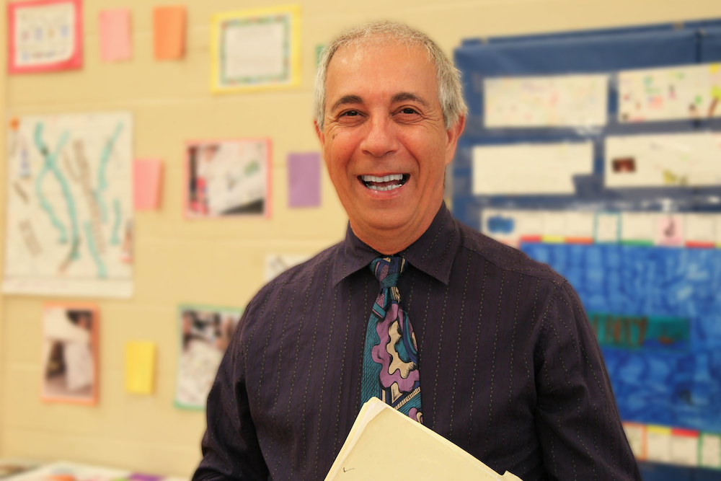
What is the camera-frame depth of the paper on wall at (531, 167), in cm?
174.3
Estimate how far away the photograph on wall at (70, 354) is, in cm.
220.7
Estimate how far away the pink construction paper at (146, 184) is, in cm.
211.7
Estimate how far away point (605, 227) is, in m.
1.682
